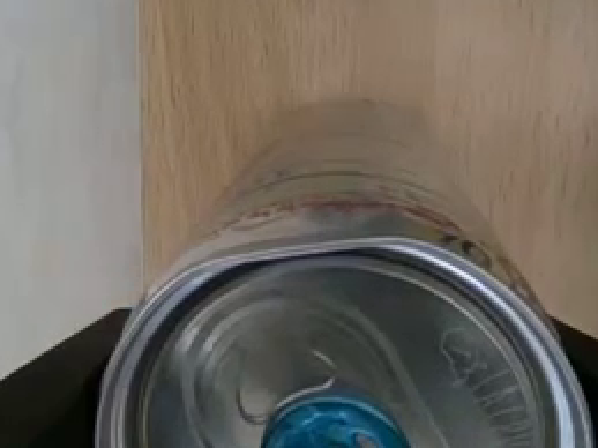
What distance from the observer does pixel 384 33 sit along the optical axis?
197 mm

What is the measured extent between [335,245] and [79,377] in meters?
0.031

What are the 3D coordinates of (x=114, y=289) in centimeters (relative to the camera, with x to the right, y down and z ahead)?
(-6.6, 2.3, 26.3)

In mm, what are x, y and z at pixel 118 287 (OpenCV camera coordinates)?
(-64, 22, 262)

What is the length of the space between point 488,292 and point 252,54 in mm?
136

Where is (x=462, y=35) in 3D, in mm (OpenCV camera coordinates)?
(42, -49, 197)

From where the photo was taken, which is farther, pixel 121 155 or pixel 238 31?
pixel 121 155

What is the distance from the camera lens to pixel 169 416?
0.271 feet

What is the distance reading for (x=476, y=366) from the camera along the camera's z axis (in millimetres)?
80

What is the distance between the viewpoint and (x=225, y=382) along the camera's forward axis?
0.269 feet

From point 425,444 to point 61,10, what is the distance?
20.7cm

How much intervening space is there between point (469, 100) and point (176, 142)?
3.14 inches

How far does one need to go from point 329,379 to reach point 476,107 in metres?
0.136

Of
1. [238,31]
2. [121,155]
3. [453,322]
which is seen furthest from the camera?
[121,155]

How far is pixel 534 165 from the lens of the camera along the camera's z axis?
0.204 metres

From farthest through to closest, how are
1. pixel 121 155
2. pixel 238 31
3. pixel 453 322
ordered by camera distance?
pixel 121 155 > pixel 238 31 > pixel 453 322

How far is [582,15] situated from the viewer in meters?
0.194

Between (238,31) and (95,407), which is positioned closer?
(95,407)

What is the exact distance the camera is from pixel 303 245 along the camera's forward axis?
79 mm

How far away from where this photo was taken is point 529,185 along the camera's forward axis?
0.206 m

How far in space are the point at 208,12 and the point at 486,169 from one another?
8.5 cm

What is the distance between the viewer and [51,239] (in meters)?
0.259
